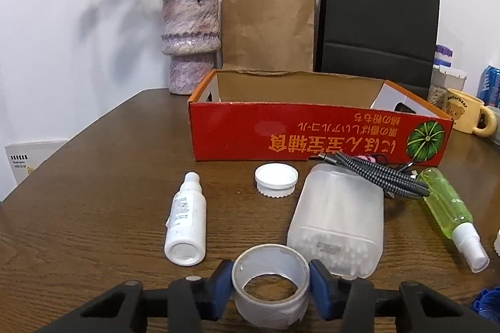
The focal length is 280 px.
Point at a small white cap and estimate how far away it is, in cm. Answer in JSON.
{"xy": [277, 178], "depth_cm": 26.1}
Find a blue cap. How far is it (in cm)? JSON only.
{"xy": [499, 306], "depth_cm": 14.2}
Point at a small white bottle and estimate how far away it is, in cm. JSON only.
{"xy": [186, 223], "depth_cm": 18.5}
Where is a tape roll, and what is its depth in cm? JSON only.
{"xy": [260, 260], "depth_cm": 17.2}
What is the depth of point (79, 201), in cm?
24.2
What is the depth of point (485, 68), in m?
0.580
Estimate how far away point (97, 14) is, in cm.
53.8
